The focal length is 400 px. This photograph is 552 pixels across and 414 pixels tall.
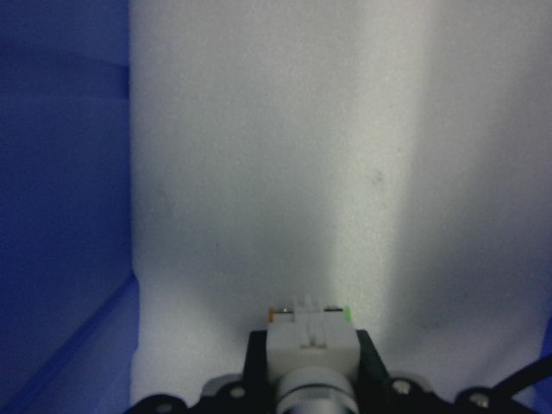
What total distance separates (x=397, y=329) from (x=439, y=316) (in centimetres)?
2.0

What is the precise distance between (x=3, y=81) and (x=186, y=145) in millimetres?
80

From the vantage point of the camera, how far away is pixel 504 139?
165mm

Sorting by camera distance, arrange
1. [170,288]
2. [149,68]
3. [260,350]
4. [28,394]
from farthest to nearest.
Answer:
[170,288]
[149,68]
[260,350]
[28,394]

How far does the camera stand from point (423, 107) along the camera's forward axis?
6.55 inches

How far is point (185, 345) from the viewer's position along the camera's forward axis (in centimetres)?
19.0

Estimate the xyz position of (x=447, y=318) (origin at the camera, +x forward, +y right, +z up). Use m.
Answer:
(0.184, 0.078, -0.052)

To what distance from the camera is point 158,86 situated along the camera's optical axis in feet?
0.54

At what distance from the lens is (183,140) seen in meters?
0.17

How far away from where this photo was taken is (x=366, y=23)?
0.16 metres

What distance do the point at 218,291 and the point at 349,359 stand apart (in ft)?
0.24

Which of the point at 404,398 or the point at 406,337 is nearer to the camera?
the point at 404,398

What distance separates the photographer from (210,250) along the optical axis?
17.9 cm

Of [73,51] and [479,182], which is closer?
[73,51]

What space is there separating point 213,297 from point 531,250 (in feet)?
0.47

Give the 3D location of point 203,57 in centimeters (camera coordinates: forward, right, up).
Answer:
(16.1, -3.1, 6.0)

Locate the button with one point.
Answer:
[310,339]

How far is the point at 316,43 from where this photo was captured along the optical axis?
6.26 inches
